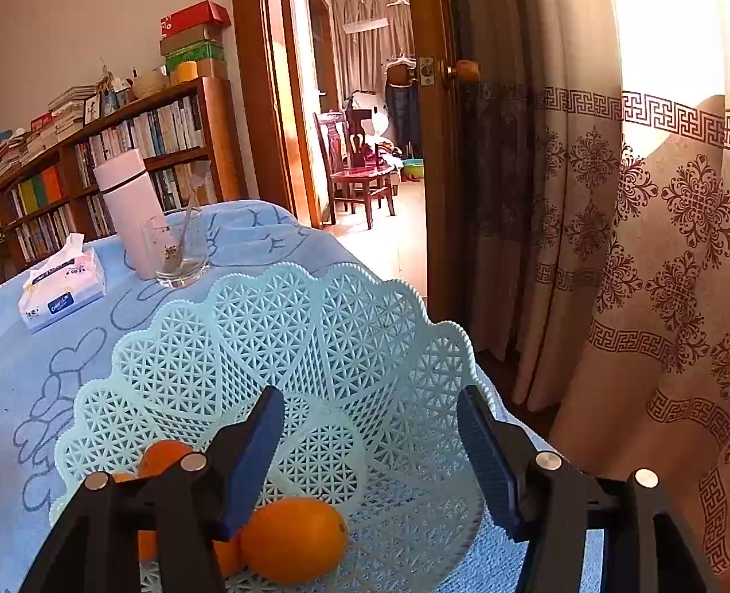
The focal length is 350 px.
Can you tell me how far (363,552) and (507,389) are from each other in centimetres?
103.8

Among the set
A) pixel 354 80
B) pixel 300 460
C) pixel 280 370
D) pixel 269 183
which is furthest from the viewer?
pixel 354 80

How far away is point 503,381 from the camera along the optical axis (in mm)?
1053

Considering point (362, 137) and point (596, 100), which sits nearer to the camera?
point (596, 100)

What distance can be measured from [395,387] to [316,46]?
15.114 ft

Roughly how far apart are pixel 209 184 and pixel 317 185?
1459 millimetres

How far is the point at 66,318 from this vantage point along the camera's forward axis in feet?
1.030

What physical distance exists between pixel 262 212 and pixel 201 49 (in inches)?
39.78

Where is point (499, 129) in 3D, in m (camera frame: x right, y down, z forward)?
(0.358, -0.446, 0.818)

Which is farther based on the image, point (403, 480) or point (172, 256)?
point (172, 256)

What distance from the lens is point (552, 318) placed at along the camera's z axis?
77.5cm

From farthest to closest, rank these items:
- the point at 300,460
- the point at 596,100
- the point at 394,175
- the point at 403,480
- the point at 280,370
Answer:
the point at 394,175 > the point at 596,100 > the point at 280,370 > the point at 300,460 > the point at 403,480

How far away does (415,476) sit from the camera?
0.132 metres

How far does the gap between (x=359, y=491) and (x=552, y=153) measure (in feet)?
2.380

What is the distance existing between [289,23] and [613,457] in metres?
2.576

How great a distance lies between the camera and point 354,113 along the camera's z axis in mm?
2792

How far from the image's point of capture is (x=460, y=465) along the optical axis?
112mm

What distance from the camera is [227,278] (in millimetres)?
212

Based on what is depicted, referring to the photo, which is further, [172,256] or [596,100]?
[596,100]

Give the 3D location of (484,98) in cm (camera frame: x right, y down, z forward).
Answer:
(31.6, -53.0, 79.7)

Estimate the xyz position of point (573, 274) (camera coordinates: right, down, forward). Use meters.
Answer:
(0.468, -0.051, 0.693)

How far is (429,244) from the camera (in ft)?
2.329

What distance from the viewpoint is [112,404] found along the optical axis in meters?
0.163
